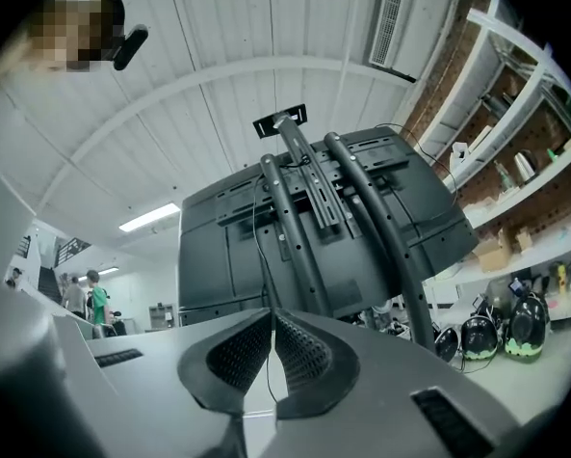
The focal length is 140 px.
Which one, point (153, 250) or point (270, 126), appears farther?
point (153, 250)

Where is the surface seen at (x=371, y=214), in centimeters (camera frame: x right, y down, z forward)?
(20.1, -3.5, 31.6)

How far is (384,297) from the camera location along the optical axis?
29.7 centimetres

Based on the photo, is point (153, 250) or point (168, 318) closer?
point (168, 318)

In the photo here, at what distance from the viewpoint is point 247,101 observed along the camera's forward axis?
4.035ft

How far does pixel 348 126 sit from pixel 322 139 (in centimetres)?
43.7

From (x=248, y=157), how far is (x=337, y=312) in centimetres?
208.3

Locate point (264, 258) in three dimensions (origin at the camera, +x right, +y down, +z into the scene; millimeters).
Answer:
(-60, 86, 407)

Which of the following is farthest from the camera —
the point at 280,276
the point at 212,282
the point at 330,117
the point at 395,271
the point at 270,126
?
the point at 330,117

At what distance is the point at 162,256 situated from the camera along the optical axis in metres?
3.432

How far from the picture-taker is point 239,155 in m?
1.807

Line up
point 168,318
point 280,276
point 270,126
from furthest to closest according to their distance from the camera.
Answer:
point 168,318 → point 270,126 → point 280,276

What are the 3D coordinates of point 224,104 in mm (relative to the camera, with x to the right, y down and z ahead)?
(-600, -1290, 1172)

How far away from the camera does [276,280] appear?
376mm

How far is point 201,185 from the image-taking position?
2.001m

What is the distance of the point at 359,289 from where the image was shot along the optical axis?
0.318 metres

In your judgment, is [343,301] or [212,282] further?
[212,282]

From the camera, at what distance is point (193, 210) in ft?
2.023

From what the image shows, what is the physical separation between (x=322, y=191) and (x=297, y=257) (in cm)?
20.2

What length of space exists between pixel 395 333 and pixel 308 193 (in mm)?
2142

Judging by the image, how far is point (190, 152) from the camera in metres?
1.482

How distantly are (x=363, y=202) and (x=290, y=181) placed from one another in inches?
8.36

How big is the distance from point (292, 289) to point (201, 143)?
1.899 meters
